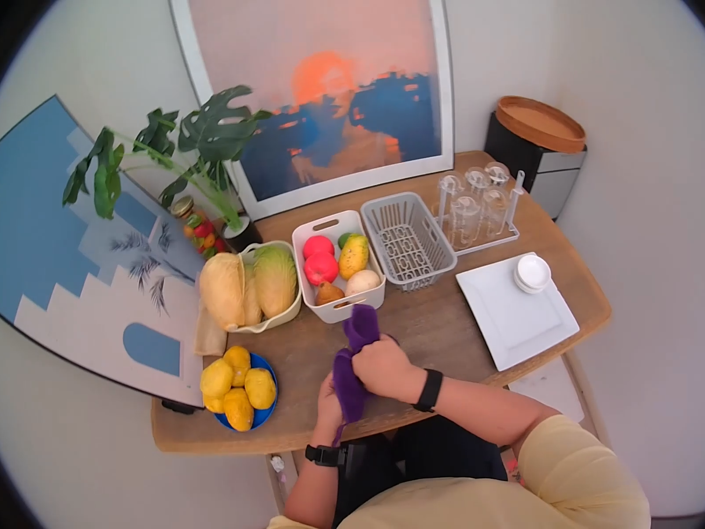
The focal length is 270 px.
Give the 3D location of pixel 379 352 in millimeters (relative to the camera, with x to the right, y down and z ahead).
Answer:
(37, 125, 368)

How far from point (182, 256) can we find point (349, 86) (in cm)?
67.5

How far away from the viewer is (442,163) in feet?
2.760

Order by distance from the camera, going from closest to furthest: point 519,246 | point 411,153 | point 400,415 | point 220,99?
1. point 220,99
2. point 400,415
3. point 519,246
4. point 411,153

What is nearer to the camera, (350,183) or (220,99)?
(220,99)

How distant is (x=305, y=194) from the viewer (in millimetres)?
841

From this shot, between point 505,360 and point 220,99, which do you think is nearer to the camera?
point 220,99

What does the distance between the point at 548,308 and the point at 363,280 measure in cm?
43.4

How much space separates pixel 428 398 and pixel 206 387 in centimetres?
42.2

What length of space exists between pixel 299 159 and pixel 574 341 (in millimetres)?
893

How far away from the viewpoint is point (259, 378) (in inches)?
19.43

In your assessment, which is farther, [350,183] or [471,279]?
[350,183]

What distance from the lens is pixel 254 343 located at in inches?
24.16

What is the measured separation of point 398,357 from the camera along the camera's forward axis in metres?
0.356

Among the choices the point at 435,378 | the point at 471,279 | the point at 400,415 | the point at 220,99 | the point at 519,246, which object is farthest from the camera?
the point at 519,246

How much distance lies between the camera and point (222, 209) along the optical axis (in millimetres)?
713

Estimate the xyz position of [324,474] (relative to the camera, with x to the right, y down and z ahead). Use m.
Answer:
(-0.053, 0.343, 0.345)

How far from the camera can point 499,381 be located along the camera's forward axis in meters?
0.452

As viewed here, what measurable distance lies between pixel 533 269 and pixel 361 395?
1.538 feet

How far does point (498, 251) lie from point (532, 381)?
96.9cm

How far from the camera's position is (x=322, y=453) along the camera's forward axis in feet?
1.159

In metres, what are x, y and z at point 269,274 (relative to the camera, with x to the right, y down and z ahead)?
(-0.181, 0.020, 0.572)

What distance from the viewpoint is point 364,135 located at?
744mm
